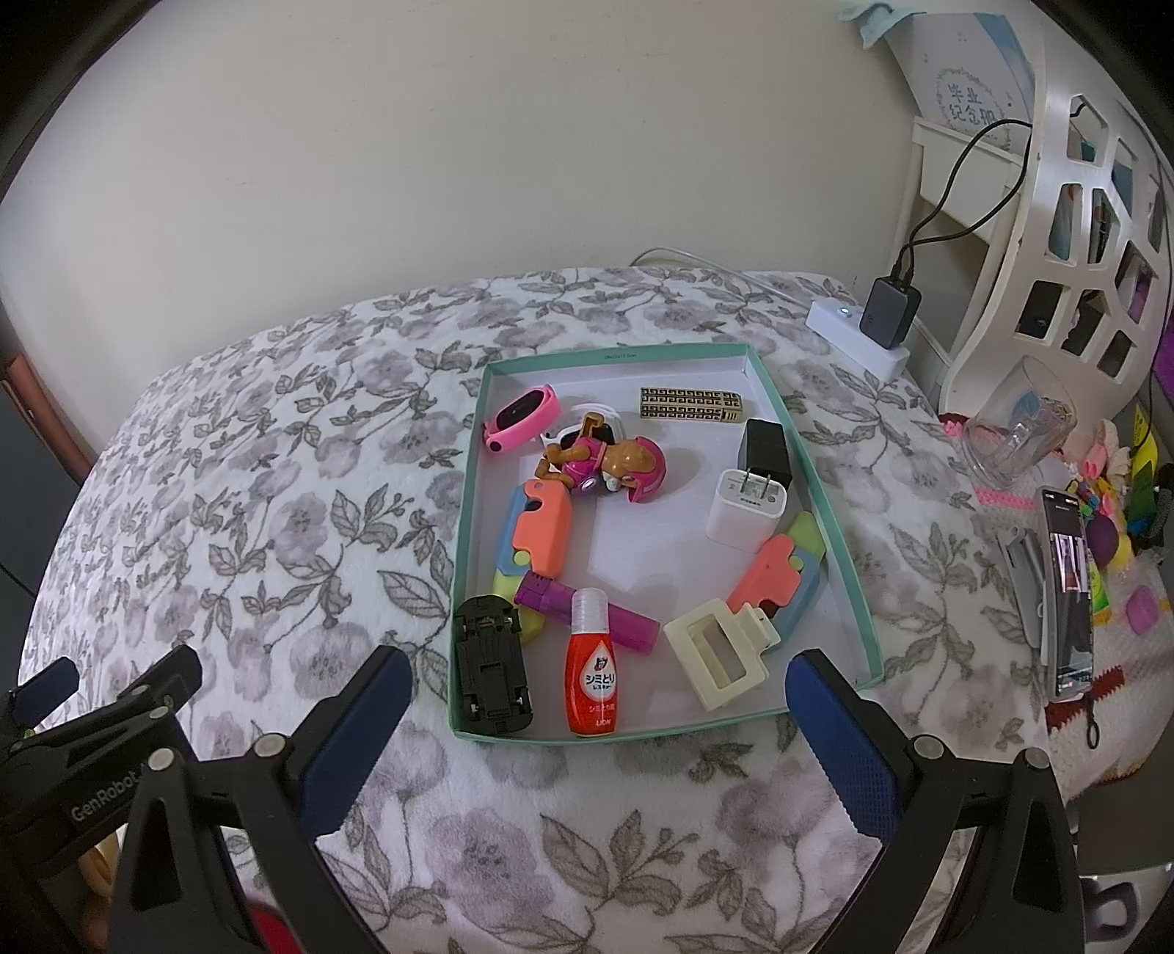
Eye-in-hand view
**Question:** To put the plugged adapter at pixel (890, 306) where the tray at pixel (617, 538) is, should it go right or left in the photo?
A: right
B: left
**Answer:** B

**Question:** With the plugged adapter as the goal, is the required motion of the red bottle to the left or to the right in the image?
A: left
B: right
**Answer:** B

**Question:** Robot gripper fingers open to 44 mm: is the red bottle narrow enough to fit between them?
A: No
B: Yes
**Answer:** B

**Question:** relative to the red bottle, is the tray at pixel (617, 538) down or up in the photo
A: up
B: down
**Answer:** A

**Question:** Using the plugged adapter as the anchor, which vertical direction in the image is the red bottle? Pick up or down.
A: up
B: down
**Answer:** B

